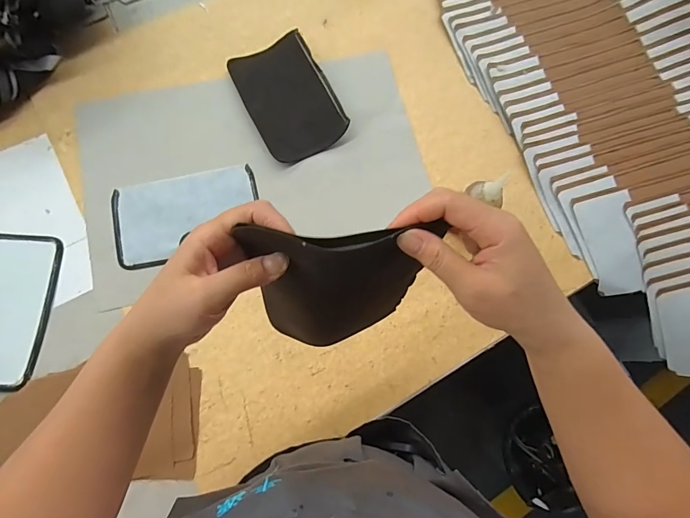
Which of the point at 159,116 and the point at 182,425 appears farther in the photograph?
the point at 159,116

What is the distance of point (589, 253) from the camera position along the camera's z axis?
59.4 centimetres

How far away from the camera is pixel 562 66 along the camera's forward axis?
26.26 inches

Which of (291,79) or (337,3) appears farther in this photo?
(337,3)

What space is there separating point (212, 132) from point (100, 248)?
248 mm

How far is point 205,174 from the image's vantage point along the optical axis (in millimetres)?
601

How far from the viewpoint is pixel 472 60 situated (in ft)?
2.197

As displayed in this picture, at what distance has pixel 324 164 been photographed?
0.614 metres

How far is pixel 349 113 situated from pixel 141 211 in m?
0.367

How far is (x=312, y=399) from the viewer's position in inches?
20.93

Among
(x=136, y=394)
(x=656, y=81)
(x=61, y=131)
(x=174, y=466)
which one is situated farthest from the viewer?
(x=656, y=81)

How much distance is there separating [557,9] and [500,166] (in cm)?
33.7

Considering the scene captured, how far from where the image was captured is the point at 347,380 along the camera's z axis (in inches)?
21.33

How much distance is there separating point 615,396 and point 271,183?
518 mm

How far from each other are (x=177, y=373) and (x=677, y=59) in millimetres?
992

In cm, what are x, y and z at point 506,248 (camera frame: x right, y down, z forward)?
(9.2, -0.6, 21.2)

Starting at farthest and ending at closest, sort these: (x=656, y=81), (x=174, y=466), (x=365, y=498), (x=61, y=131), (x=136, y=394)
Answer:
(x=656, y=81)
(x=61, y=131)
(x=174, y=466)
(x=136, y=394)
(x=365, y=498)

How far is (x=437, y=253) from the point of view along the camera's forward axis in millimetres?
222

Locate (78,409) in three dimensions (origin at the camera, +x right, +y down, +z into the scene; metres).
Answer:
(-0.171, 0.096, 0.240)

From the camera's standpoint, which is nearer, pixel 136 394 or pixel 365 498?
pixel 365 498

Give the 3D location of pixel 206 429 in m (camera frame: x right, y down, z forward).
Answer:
(-0.191, 0.235, 0.515)

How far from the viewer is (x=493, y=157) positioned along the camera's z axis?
63.9 cm

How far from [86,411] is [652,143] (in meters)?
0.855
